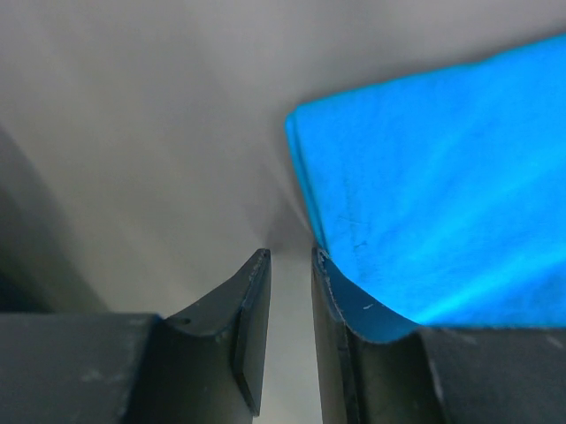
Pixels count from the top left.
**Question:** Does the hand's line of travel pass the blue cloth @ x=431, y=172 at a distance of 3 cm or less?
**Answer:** no

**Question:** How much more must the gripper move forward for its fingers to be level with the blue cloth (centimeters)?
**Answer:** 0.8 cm

